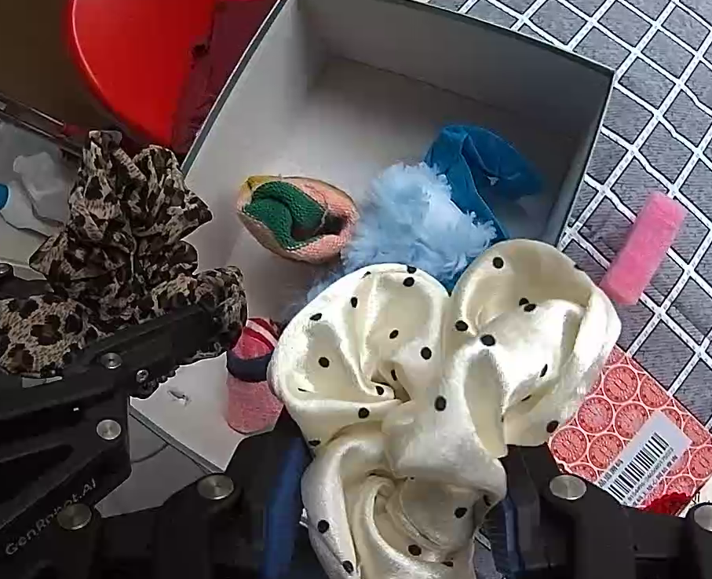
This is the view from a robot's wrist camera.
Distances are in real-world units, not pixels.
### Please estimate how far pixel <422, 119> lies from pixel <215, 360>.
23.0 centimeters.

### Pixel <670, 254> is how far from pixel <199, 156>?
31.2 centimeters.

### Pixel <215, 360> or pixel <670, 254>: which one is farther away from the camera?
Pixel <215, 360>.

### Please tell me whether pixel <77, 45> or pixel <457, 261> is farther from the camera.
Pixel <77, 45>.

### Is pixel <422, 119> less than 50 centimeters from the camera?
Yes.

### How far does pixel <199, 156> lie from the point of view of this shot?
26.3 centimeters.

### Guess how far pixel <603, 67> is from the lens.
21.2 centimeters.

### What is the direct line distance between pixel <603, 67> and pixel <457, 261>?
13.3 centimeters.

